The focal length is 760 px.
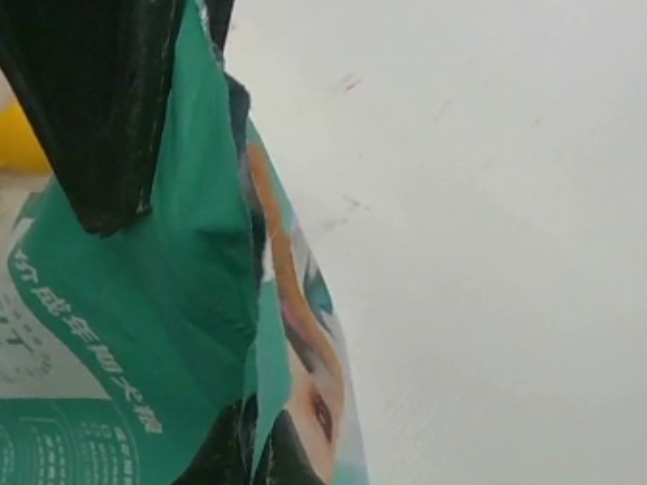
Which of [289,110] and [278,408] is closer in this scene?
[278,408]

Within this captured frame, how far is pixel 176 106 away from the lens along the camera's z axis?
0.366 ft

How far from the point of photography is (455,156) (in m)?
0.525

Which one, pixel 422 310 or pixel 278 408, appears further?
pixel 422 310

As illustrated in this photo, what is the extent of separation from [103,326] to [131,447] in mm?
43

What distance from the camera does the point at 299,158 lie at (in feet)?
1.602

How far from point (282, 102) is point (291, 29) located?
4.7 centimetres

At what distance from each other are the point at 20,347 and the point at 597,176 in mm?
470

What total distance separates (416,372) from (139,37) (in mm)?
425

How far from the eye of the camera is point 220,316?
13.1 centimetres

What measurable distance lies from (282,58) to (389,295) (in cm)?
16.7

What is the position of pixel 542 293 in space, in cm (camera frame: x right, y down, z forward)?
(15.4, 3.7, 54.1)

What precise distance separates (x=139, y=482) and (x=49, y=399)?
0.123 feet

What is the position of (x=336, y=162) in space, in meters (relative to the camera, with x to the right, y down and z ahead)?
(0.008, -0.051, 0.497)

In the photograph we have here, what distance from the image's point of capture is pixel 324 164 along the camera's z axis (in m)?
0.494

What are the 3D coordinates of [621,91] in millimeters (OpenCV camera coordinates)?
(216, -109, 572)

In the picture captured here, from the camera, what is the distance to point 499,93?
53.9cm

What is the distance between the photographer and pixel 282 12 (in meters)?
0.491

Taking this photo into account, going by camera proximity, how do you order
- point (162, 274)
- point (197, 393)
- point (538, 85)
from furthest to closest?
point (538, 85) > point (197, 393) > point (162, 274)

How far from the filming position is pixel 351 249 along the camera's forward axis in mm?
497

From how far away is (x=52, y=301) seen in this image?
161 mm

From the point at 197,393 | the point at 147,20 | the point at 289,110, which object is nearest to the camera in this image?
the point at 147,20

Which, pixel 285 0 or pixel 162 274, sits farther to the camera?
pixel 285 0
